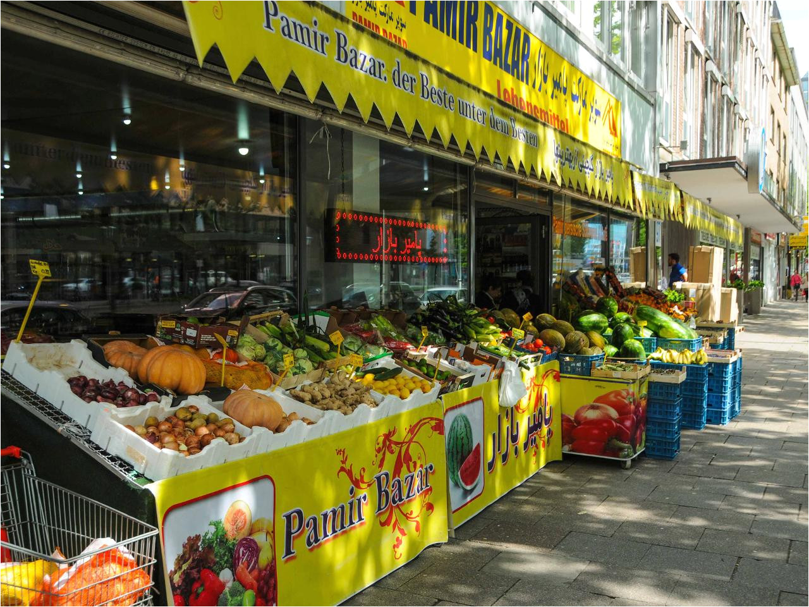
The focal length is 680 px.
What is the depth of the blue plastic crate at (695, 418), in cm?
814.1
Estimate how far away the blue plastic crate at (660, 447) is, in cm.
688.3
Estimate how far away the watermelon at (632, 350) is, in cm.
752.7
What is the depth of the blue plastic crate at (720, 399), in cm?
843.8
